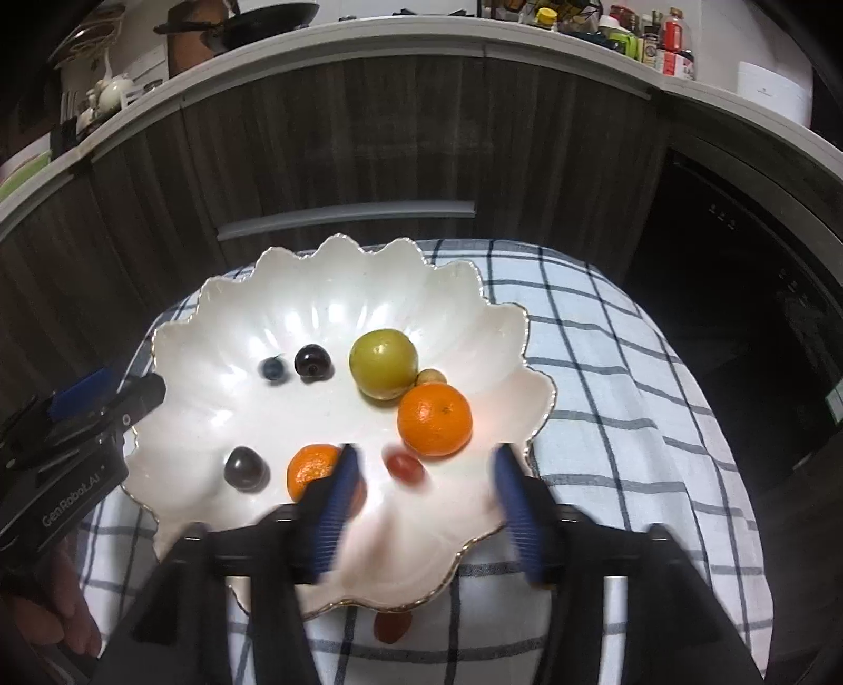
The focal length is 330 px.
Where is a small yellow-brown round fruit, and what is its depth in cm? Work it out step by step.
Location: (382, 358)
Edges: (354, 379), (415, 348)
Size in the image = √((415 − 354)² + (379 − 348)²) = 68 px
Actual size ≈ 4.6 cm
Depth = focal length × actual size / size in the image = 330 × 4.6 / 68 = 22.3 cm
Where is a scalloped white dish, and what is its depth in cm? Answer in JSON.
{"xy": [402, 548], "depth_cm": 16.0}
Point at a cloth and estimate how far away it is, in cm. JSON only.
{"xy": [630, 446], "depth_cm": 20.6}
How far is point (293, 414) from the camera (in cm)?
22.7
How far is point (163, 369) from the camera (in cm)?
19.1
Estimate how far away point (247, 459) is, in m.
0.18
